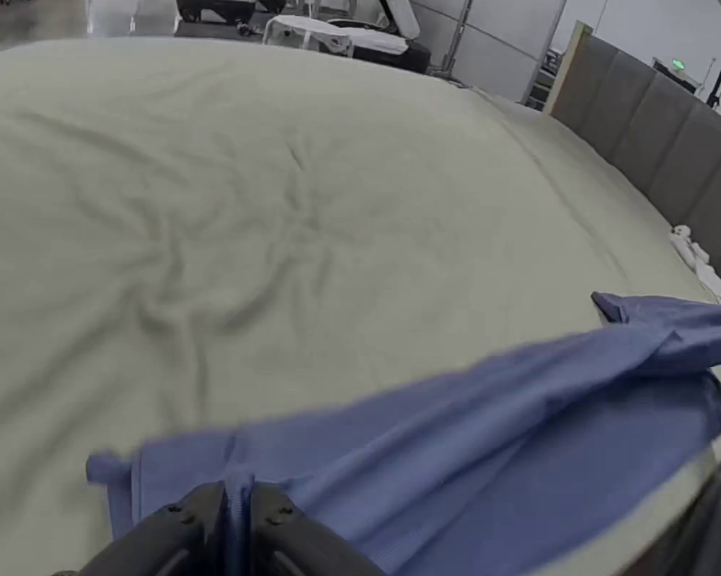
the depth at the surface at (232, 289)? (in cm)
It's about 27.8 centimetres away.
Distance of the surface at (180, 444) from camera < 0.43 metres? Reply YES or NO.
YES
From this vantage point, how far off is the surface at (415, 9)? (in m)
It's 3.648 metres away.
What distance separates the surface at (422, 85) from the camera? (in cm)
It's roughly 100.4 centimetres from the lens.
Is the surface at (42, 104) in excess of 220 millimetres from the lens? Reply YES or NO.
YES
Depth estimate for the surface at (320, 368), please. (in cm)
It's roughly 25.8 centimetres from the lens.
